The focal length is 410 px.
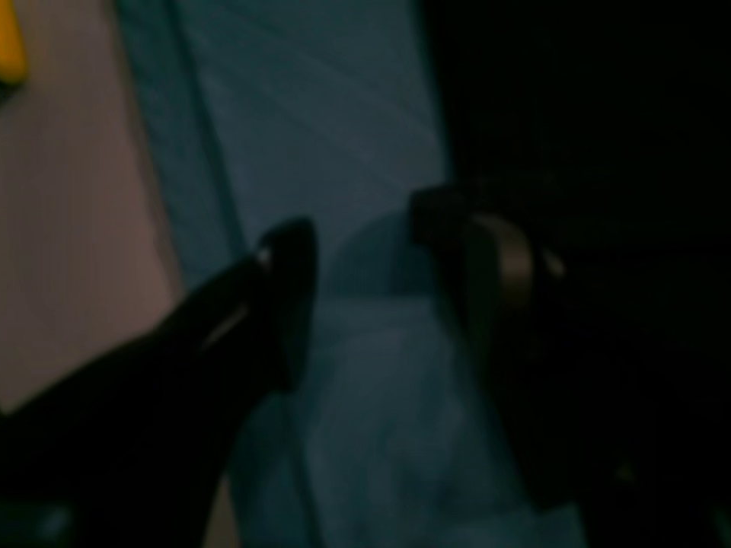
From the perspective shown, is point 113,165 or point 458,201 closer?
point 458,201

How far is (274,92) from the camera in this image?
162 millimetres

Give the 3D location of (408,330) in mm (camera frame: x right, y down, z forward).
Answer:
(17, 22, 161)

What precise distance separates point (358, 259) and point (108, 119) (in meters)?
0.11

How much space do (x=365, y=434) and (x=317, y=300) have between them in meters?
0.06

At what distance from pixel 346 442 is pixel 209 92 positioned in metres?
0.15

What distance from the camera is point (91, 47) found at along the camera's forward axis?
0.565 ft

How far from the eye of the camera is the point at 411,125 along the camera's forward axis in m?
0.15

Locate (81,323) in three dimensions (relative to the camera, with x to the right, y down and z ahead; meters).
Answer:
(-0.118, 0.021, 0.185)

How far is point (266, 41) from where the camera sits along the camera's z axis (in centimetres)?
16.0

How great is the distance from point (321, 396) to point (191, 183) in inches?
3.90

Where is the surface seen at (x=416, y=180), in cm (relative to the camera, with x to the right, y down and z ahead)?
(2.0, -3.5, 15.6)

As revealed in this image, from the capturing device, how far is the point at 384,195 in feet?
0.52

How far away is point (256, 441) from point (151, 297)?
0.241ft

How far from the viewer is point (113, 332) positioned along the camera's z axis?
18.2cm

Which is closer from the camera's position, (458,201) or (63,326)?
(458,201)

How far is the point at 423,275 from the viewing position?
15.8cm

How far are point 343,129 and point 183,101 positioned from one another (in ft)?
0.21

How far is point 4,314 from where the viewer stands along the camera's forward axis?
0.627 feet

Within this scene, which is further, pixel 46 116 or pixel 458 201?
pixel 46 116

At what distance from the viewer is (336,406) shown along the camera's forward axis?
0.553 feet
